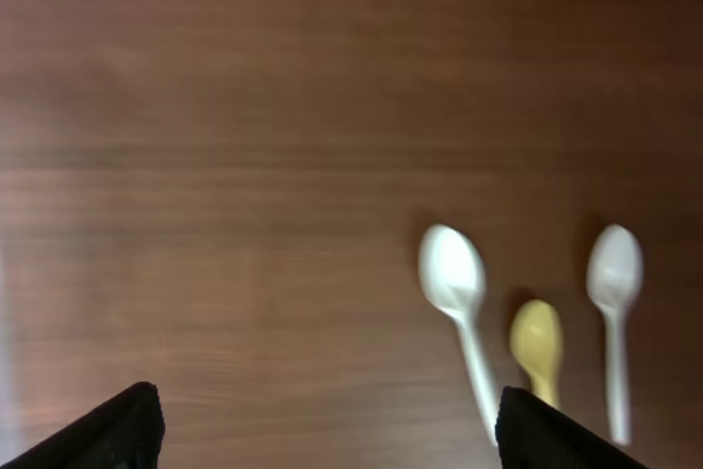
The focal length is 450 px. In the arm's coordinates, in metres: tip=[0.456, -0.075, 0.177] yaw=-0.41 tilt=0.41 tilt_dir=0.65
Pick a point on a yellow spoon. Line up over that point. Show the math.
Yellow spoon: at (538, 339)
Going straight down, the gripper lands at: (267, 277)
Error right in the picture ≈ 0.183 m
Error up in the picture ≈ -0.045 m
Picture right, in the arm's axes = (cos(yaw), sin(yaw)) = (cos(-0.41), sin(-0.41)) = (0.917, -0.399)
Picture up, in the arm's axes = (-sin(yaw), cos(yaw)) = (0.399, 0.917)
Move = error right × picture right + error up × picture up = 0.183 × (0.917, -0.399) + (-0.045) × (0.399, 0.917) = (0.150, -0.114) m
Goal = tip + move = (0.456, -0.075) + (0.150, -0.114) = (0.606, -0.189) m
Length of the move = √(0.150² + (-0.114)²) = 0.188 m
Lined up to begin with (within 0.02 m)? 0.188 ≥ 0.02, so no
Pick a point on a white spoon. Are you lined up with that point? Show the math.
White spoon: at (616, 257)
Going straight down, the gripper lands at: (267, 277)
Error right in the picture ≈ 0.238 m
Error up in the picture ≈ 0.012 m
Picture right, in the arm's axes = (cos(yaw), sin(yaw)) = (cos(-0.41), sin(-0.41)) = (0.917, -0.399)
Picture up, in the arm's axes = (-sin(yaw), cos(yaw)) = (0.399, 0.917)
Move = error right × picture right + error up × picture up = 0.238 × (0.917, -0.399) + 0.012 × (0.399, 0.917) = (0.223, -0.084) m
Goal = tip + move = (0.456, -0.075) + (0.223, -0.084) = (0.679, -0.159) m
Length of the move = √(0.223² + (-0.084)²) = 0.238 m
Lined up (within 0.02 m)? 0.238 ≥ 0.02, so no
